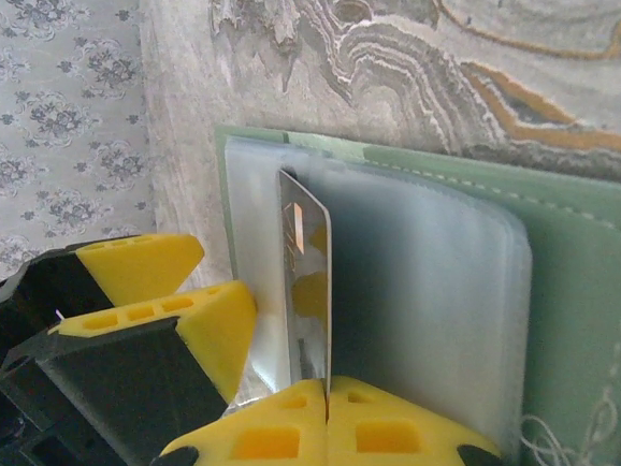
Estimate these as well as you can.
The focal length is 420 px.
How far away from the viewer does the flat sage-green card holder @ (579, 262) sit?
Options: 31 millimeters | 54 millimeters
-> 54 millimeters
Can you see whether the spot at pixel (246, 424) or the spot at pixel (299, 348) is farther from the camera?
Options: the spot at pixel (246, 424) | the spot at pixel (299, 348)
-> the spot at pixel (299, 348)
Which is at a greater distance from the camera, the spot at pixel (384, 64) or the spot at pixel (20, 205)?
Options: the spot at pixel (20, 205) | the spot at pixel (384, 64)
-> the spot at pixel (20, 205)
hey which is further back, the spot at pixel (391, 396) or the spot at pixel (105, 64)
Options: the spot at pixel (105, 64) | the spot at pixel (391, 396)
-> the spot at pixel (105, 64)
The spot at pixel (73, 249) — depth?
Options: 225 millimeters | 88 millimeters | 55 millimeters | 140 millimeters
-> 225 millimeters
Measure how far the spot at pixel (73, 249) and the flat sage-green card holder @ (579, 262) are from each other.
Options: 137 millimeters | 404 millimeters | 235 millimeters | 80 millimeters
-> 235 millimeters
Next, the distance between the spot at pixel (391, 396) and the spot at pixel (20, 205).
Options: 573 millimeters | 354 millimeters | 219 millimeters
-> 573 millimeters
